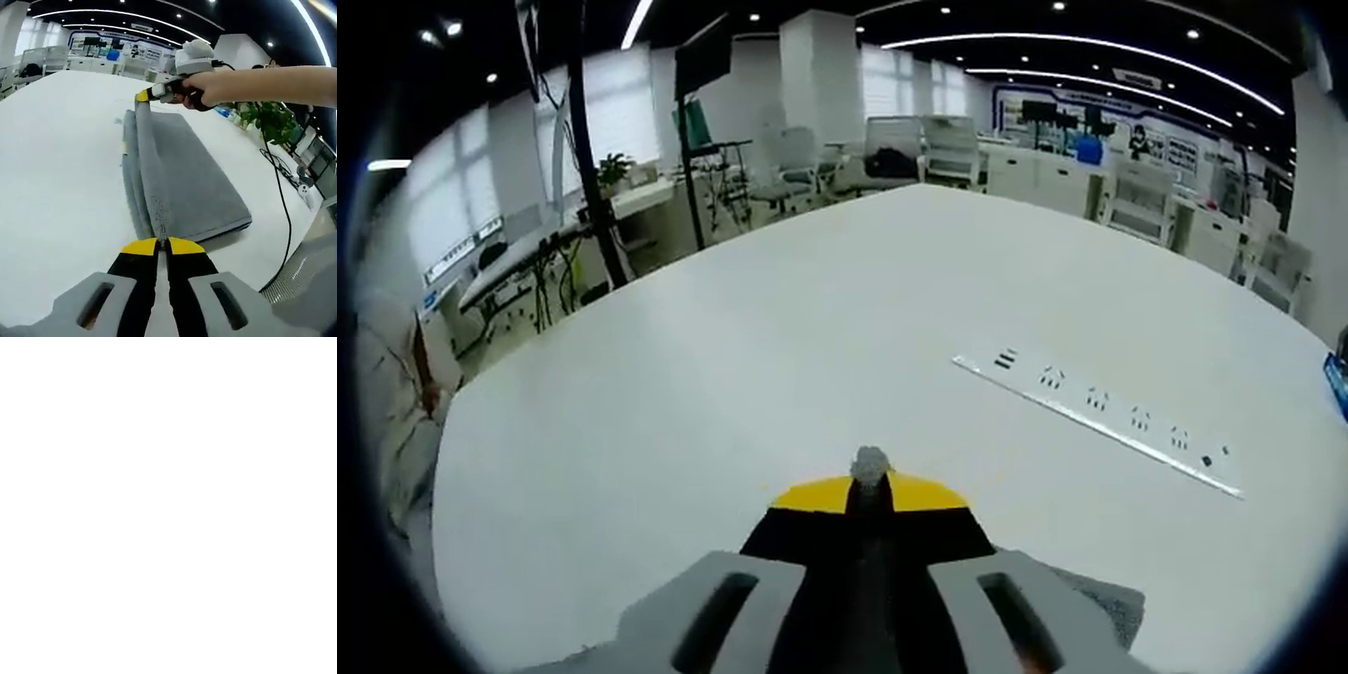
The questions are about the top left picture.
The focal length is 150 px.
### Along the camera's optical axis, how much farther is the green plant at 268,118 than pixel 118,193? Answer in a sentence.
How much farther the green plant at 268,118 is than pixel 118,193 from the camera: 47.0 centimeters.

### Along the camera's optical axis, how much farther is pixel 221,51 than pixel 182,54? Answer in a sentence.
How much farther pixel 221,51 is than pixel 182,54 from the camera: 258.6 centimeters.

### Along the camera's optical axis, how much farther is pixel 217,171 than pixel 52,149? Answer in a sentence.
How much farther pixel 217,171 is than pixel 52,149 from the camera: 7.7 centimeters.

### Where along the depth axis is the grey towel at 184,175, counting from the camera? Answer in a sentence.
The distance between the lens and the grey towel at 184,175 is 22.8 centimeters.

### Depth estimate for pixel 121,146, please. Answer in a sentence.
From the viewpoint of this photo, pixel 121,146 is 24.8 centimeters away.

### Please report the distance between the lens and pixel 187,75. Answer in a sentence.
The picture puts pixel 187,75 at a depth of 23.9 centimeters.

